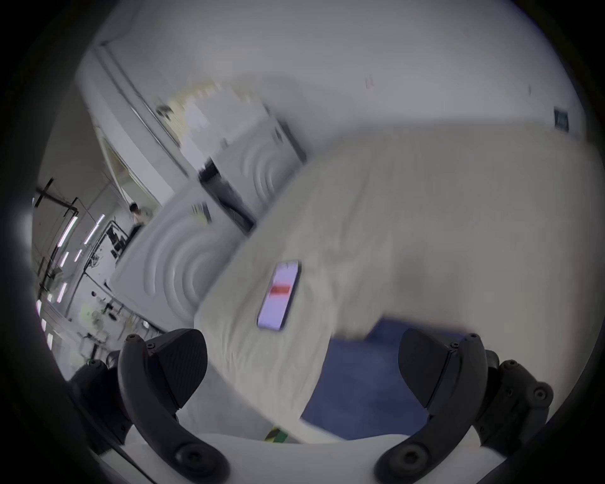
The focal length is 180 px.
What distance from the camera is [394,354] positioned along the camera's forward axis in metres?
0.225

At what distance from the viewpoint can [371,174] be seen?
2.016 ft

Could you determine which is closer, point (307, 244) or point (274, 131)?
point (307, 244)

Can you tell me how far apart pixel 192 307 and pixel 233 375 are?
430mm

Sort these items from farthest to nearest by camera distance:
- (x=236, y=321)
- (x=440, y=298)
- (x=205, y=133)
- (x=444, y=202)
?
(x=205, y=133)
(x=236, y=321)
(x=444, y=202)
(x=440, y=298)

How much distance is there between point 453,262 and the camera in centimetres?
26.1

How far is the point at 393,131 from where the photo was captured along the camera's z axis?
0.795 meters

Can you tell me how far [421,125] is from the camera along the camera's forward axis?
68.3 cm

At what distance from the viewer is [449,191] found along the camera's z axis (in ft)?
1.193

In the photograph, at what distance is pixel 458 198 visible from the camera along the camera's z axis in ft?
1.093

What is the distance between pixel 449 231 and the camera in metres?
0.302

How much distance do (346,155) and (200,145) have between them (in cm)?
74.0

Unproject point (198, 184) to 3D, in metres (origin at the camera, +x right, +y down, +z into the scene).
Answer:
(-0.444, -0.248, 0.648)

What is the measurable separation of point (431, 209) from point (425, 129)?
699 mm

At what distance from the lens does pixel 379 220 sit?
43.5 centimetres

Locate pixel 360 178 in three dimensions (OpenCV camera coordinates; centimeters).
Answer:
(21.8, -24.1, 62.6)

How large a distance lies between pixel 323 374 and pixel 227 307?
0.387 meters

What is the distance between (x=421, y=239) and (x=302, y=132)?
3.516 feet

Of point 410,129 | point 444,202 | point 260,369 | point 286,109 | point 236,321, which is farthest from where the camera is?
point 286,109

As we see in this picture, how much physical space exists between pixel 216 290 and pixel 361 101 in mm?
1170

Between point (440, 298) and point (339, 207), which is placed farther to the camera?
point (339, 207)

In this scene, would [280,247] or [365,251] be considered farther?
[280,247]

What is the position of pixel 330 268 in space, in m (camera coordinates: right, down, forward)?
(0.065, 0.062, 0.416)
